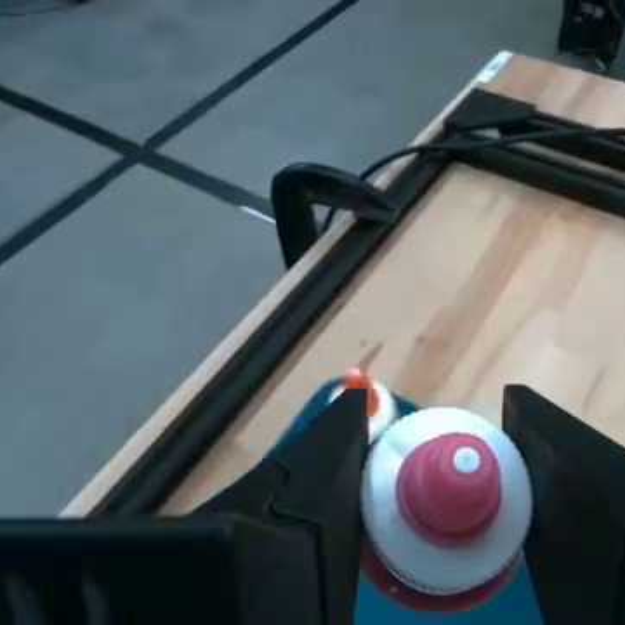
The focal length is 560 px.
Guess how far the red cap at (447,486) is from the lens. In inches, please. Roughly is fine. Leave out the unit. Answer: 3
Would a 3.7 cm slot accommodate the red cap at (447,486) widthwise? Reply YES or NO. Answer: YES
